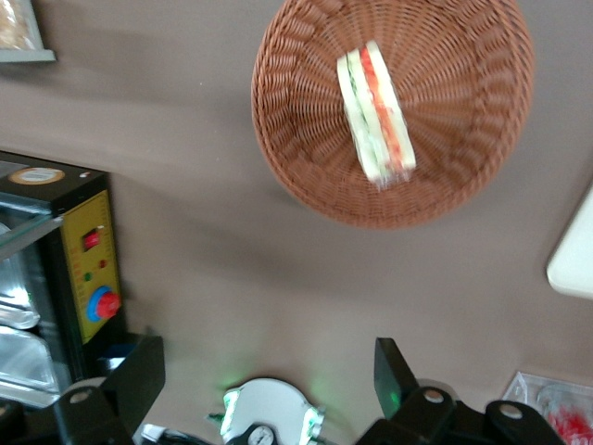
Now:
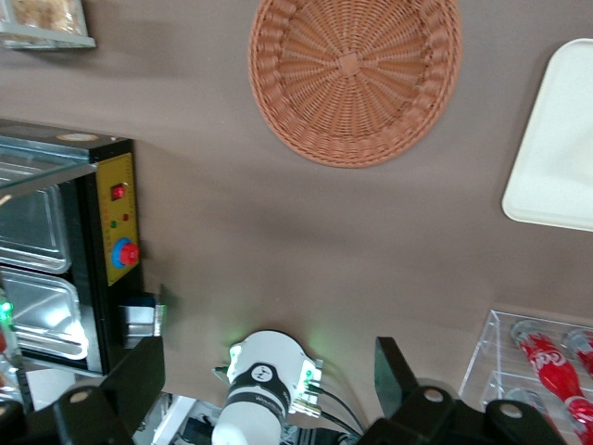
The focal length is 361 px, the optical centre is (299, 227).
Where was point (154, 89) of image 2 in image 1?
[132, 116]
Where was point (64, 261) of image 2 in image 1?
[30, 315]
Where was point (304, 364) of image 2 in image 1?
[306, 416]
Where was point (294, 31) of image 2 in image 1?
[311, 59]
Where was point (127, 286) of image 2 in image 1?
[108, 331]
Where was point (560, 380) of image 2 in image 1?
out of view
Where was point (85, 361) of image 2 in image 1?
hidden
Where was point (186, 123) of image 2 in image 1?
[173, 158]
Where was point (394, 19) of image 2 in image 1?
[441, 51]
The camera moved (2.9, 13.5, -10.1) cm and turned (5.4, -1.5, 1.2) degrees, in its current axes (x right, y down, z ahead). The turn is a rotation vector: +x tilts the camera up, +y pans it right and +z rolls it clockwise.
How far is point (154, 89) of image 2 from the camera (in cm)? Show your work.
Match in image 1: (132, 116)
Lens distortion: small
Without the rotation = (132, 116) rotated by (-5.4, 1.5, -1.2) degrees = (145, 157)
Shift in y = 157 - 89 = 68 px
Pixels from centre = 157 - 227 = -70 px
Depth = (focal length × move down - pixels from centre × move ahead) / shift = (361 × 13.5 - (-70) × (-10.1)) / 68 = (4873.5 - 707) / 68 = 4166.5 / 68 = 61.3 cm
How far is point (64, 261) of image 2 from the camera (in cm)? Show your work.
Match in image 1: (30, 315)
Lens distortion: small
Without the rotation = (30, 315) rotated by (-5.4, 1.5, -1.2) degrees = (39, 356)
Shift in y = 356 - 261 = 95 px
Pixels from centre = 356 - 227 = 129 px
Depth = (focal length × move down - pixels from centre × move ahead) / shift = (361 × 13.5 - 129 × (-10.1)) / 95 = (4873.5 - (-1302.9)) / 95 = 6176.4 / 95 = 65.0 cm
